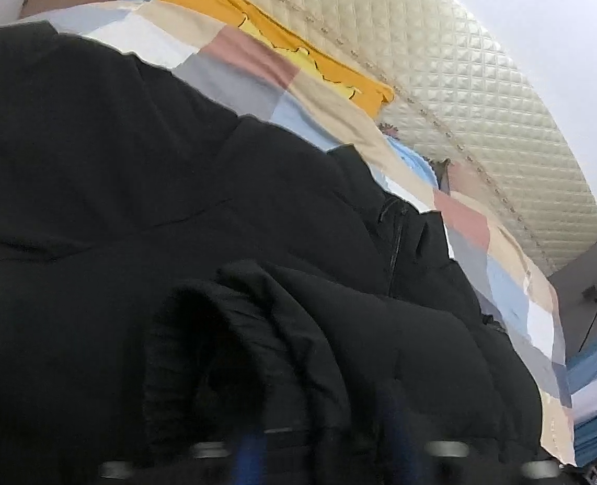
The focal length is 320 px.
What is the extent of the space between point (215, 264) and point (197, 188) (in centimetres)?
6.5

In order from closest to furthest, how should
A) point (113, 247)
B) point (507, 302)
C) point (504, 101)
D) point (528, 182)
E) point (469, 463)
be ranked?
point (469, 463) → point (113, 247) → point (507, 302) → point (504, 101) → point (528, 182)

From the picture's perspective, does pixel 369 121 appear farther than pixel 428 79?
No

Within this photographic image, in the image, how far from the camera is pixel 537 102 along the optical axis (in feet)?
2.536

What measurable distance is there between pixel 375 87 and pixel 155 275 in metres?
0.804

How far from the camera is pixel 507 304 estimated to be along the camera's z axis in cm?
70.3

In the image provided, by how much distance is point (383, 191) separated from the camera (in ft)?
1.352

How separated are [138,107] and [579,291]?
1.838 m

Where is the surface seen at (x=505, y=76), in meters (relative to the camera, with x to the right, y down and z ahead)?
(0.622, -0.569, 0.764)

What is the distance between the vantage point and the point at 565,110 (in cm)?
80.2

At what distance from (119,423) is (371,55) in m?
0.984

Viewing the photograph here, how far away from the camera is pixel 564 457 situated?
485 mm

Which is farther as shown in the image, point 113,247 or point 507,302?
point 507,302

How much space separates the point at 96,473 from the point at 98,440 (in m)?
0.015

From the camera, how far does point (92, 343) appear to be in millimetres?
119

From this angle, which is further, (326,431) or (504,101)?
(504,101)

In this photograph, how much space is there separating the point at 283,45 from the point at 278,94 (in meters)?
0.192

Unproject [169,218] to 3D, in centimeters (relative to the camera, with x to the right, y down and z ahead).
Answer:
(-8.3, -1.8, 19.7)

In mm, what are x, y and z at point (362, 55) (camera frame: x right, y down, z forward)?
(167, -558, 814)

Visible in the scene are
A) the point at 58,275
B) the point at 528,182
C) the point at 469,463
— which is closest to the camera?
the point at 469,463

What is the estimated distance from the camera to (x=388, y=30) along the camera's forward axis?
755mm

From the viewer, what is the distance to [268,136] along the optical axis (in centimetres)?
30.6

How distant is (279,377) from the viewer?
105 mm
